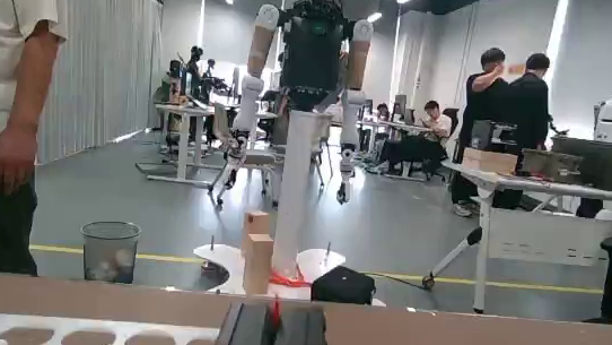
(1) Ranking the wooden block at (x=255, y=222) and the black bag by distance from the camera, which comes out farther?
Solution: wooden block
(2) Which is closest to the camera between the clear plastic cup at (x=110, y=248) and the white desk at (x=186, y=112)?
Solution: clear plastic cup
